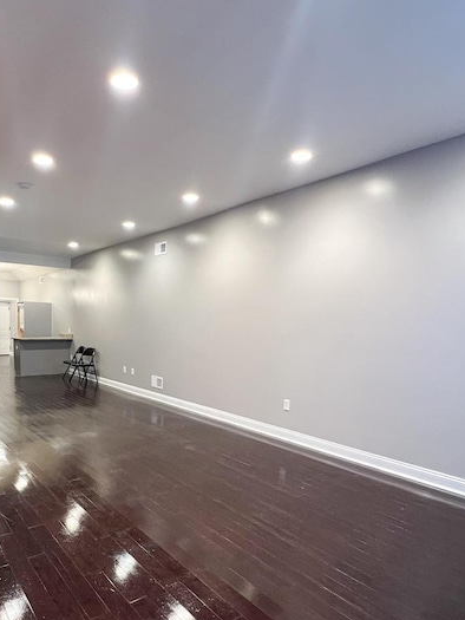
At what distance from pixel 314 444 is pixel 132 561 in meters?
2.71

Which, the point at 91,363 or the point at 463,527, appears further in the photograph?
the point at 91,363

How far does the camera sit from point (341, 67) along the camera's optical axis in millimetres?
2592

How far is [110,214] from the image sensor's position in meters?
5.49

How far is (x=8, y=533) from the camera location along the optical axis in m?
2.05

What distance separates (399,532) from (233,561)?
122 centimetres

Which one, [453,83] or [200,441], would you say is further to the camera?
[200,441]

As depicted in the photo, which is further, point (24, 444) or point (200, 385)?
point (200, 385)

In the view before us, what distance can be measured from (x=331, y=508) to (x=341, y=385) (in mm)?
1455

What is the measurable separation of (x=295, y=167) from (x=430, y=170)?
111cm

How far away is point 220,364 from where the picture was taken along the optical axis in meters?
5.35

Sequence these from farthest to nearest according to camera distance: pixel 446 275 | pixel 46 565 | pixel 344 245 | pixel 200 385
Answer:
pixel 200 385 > pixel 344 245 > pixel 446 275 > pixel 46 565

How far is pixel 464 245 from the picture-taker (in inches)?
136

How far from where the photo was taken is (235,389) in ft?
16.8

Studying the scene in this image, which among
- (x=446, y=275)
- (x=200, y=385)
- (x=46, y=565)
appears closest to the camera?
(x=46, y=565)

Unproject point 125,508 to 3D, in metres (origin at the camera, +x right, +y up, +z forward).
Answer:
(-0.77, -1.43, 2.52)

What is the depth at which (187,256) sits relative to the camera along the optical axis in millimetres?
5972

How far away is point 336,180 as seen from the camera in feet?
14.1

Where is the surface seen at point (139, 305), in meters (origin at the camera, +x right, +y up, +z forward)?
(-1.68, 0.03, 6.82)

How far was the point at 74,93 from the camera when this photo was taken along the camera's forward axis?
8.80ft

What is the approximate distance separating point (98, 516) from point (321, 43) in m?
3.08

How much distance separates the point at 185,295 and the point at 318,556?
4276mm

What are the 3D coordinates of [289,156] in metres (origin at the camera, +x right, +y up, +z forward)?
(0.46, 1.29, 3.80)
